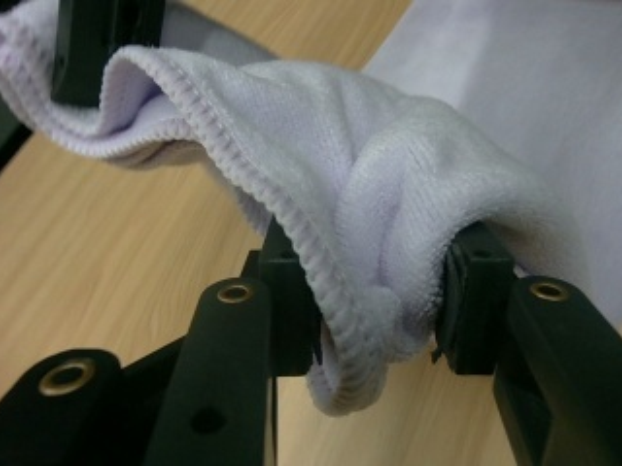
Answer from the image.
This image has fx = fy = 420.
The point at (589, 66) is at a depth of 219 mm.
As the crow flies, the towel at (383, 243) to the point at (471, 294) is 21 mm.
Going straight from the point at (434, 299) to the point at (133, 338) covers 238 mm.
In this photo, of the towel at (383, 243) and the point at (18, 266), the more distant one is the point at (18, 266).
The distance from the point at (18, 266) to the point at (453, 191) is 395 mm.
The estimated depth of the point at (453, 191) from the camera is 82 mm.
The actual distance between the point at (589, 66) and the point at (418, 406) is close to 201 mm.
